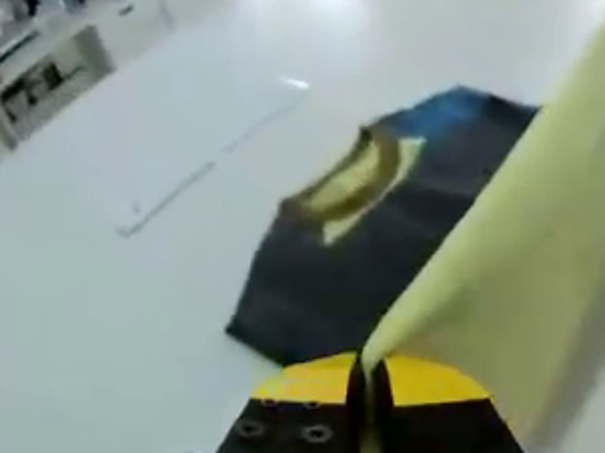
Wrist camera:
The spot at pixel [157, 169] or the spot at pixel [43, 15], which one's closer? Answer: the spot at pixel [157, 169]
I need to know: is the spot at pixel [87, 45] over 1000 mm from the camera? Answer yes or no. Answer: yes
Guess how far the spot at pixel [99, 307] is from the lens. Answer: 392 mm
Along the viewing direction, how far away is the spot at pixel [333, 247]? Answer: 342 mm
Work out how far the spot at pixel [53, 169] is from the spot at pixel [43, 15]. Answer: 4775 mm
